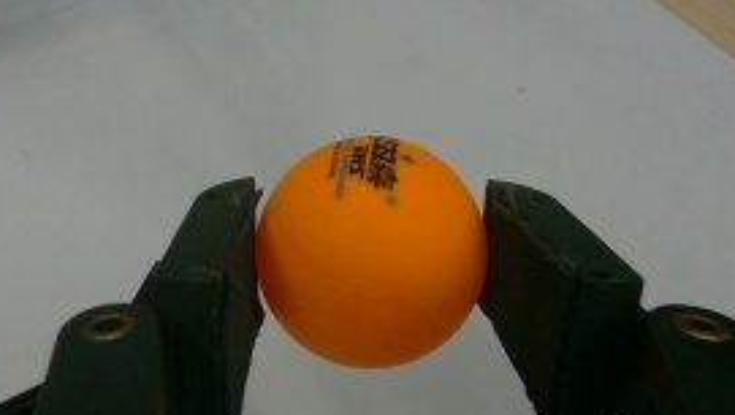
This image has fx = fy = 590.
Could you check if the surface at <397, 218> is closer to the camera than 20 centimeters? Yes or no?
yes
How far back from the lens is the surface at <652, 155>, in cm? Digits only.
25.8
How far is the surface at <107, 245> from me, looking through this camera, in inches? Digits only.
7.4
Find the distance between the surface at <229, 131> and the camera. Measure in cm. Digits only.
22.2
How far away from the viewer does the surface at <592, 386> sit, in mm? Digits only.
76
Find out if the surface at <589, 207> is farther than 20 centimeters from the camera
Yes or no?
yes
